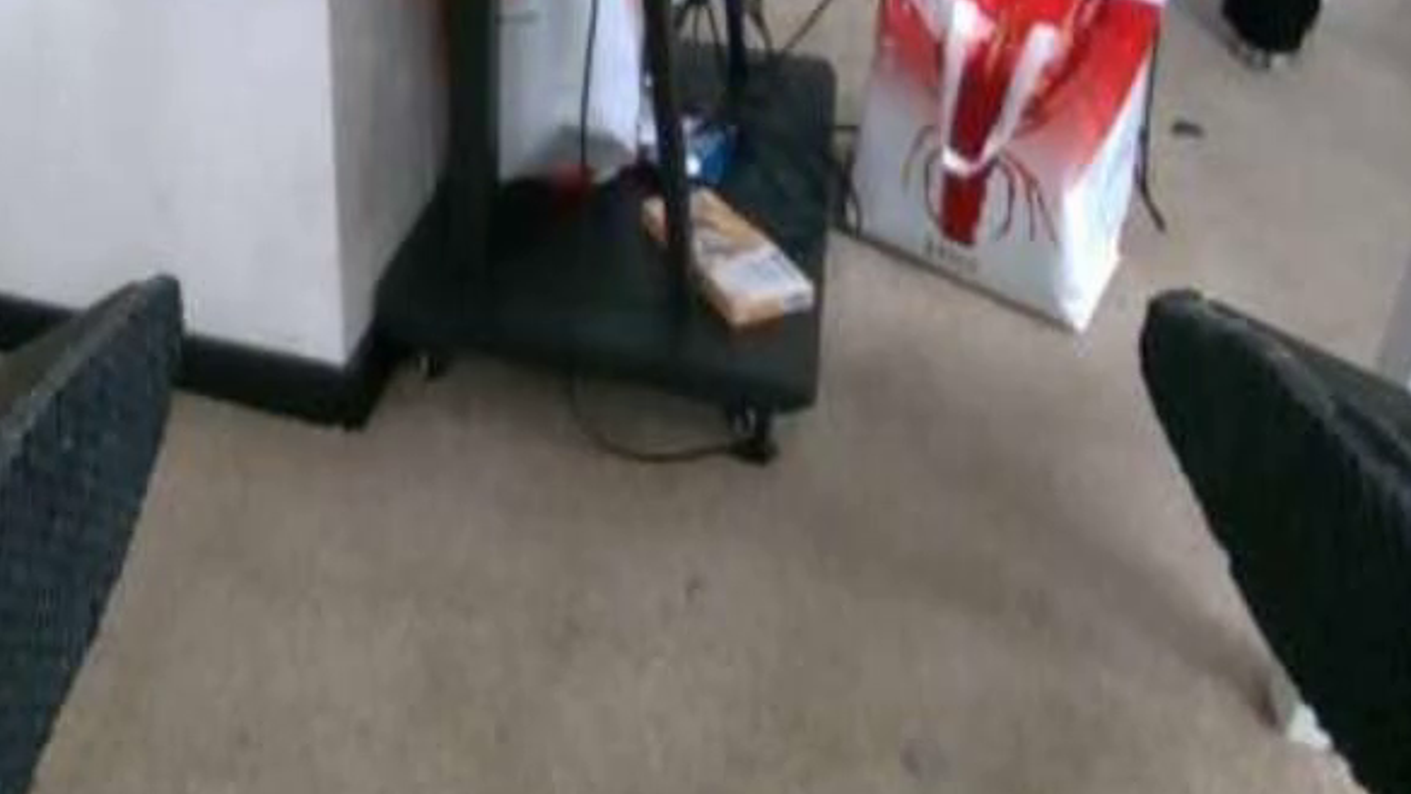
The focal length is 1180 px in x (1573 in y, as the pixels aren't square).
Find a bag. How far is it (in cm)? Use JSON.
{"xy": [1014, 51], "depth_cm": 122.0}
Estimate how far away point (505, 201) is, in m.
1.25
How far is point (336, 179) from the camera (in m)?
1.01
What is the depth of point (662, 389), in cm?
115.7
